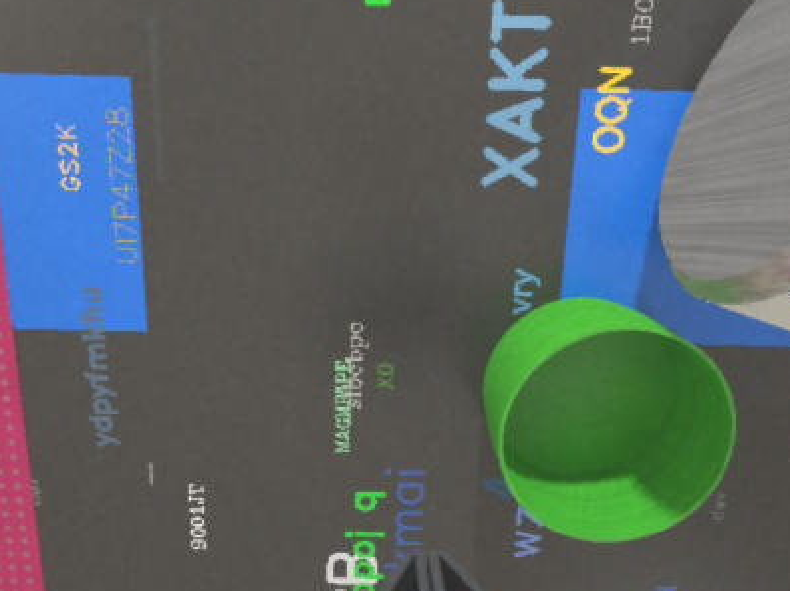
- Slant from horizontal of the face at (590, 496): 87°
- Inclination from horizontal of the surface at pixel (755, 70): 90°
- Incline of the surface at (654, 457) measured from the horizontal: 86°
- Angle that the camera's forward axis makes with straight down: 14°
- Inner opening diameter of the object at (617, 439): 58 millimetres
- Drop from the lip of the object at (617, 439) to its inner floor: 32 millimetres
